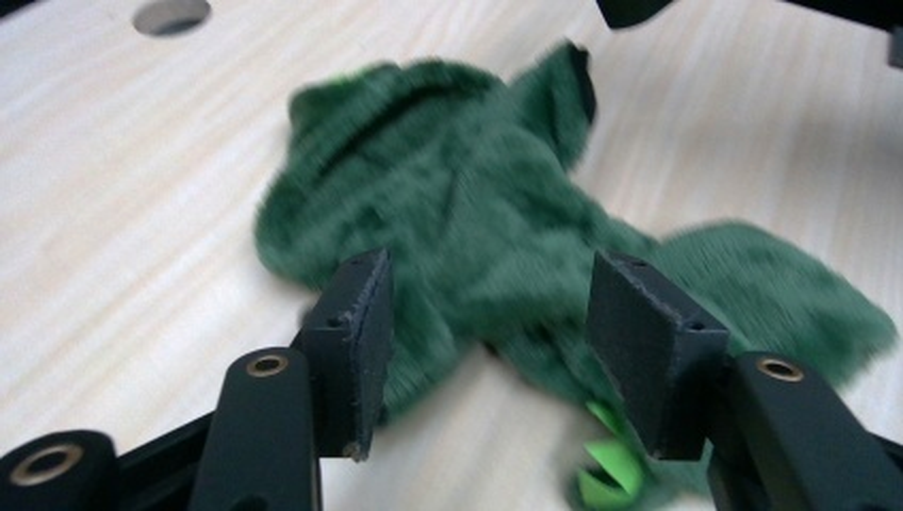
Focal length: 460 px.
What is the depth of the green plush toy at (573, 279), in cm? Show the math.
True size: about 13.8 cm
Edges: (547, 56), (588, 400)
Size in pixels = sqrt((588 - 547)^2 + (400 - 56)^2) = 346 px
Distance = focal length * true size / size in pixels = 460 * 13.8 / 346 = 18.3 cm
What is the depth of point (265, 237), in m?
0.197
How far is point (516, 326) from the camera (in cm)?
17.1
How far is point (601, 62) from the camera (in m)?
0.291
